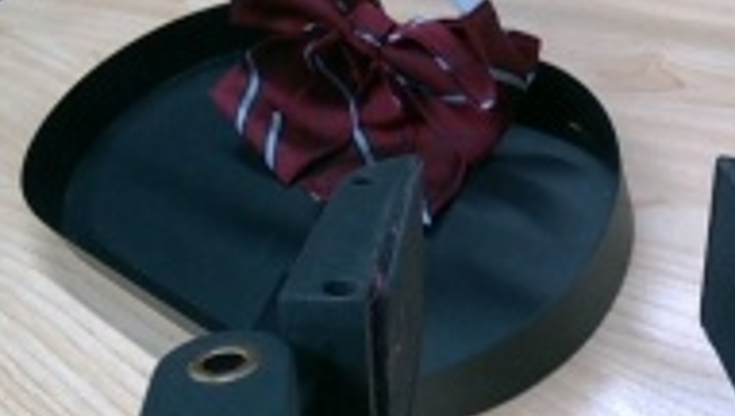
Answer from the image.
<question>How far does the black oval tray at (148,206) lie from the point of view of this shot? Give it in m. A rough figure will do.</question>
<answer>0.40</answer>
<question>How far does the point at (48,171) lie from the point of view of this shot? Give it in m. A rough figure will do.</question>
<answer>0.42</answer>
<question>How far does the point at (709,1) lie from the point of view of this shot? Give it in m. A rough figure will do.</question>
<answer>0.36</answer>
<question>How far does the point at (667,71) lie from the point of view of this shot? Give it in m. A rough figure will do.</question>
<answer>0.34</answer>
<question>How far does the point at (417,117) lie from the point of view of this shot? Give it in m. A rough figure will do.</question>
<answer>0.34</answer>
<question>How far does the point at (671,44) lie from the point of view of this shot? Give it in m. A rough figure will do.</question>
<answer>0.35</answer>
